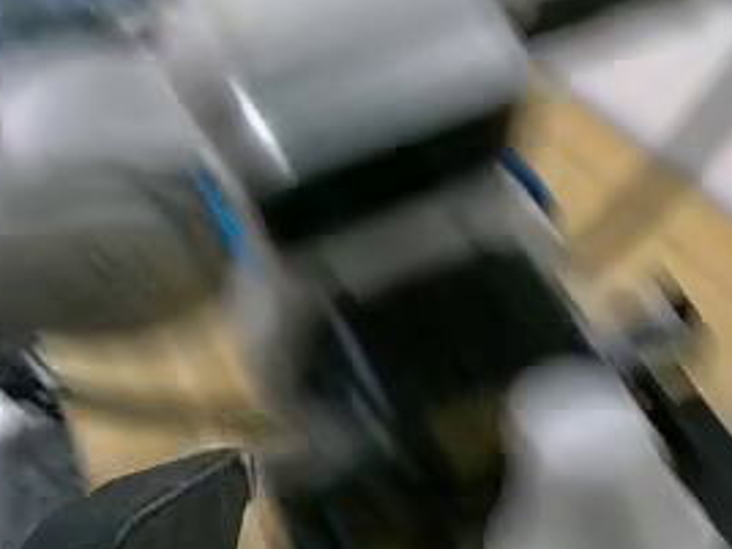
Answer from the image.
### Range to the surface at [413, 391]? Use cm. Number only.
15.9

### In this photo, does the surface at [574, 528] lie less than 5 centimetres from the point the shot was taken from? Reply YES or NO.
NO

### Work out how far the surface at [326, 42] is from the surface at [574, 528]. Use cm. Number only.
6.6

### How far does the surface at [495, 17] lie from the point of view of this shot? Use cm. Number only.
13.7

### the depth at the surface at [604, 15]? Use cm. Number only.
15.4

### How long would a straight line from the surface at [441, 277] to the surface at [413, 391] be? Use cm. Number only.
2.2

